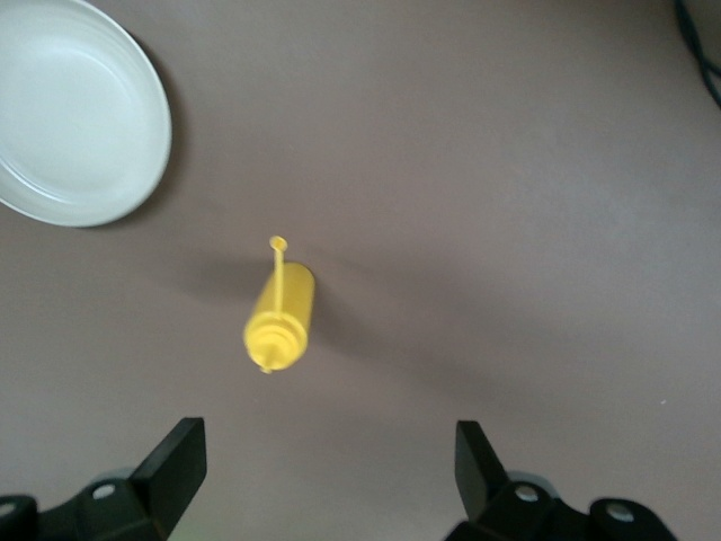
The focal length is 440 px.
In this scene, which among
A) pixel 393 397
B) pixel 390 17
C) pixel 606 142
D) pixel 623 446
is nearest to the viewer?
pixel 390 17

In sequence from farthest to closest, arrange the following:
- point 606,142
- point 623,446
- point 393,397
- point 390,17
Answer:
point 623,446, point 393,397, point 606,142, point 390,17

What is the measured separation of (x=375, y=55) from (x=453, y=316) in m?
0.28

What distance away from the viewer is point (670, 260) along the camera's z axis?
1.612 ft

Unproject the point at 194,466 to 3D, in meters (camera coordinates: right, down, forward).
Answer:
(-0.055, 0.063, 0.141)

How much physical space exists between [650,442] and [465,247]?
37.9cm

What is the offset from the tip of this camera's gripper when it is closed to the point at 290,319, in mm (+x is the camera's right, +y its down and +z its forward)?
(-46, -23, 174)

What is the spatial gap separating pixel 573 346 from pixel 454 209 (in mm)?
227

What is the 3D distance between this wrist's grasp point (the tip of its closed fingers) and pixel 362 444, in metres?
0.41

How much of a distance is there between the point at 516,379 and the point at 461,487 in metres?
0.42

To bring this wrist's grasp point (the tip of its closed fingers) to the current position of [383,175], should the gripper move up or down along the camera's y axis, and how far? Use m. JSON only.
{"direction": "up", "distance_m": 0.159}

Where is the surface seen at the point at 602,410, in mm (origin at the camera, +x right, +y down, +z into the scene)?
(302, 175, 548)

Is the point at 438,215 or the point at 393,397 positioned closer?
the point at 438,215

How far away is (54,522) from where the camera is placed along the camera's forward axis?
0.10m

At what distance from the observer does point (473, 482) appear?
0.407 feet

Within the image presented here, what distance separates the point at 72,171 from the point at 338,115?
0.27 metres

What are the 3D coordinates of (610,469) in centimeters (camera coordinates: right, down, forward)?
(33.0, 26.4, 57.8)

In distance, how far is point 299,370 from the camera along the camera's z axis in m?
0.51

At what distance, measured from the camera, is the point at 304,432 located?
0.53 meters

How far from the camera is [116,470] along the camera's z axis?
1.752ft

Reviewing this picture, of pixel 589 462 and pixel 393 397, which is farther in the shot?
pixel 589 462

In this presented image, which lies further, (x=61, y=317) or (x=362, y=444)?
(x=362, y=444)

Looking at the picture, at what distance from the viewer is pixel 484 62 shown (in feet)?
1.37

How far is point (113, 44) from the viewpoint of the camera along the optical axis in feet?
1.26

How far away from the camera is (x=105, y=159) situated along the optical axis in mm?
419

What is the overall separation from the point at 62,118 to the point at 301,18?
243 millimetres

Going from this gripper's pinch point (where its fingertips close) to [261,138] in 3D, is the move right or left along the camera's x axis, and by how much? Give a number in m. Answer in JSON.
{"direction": "left", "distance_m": 0.089}
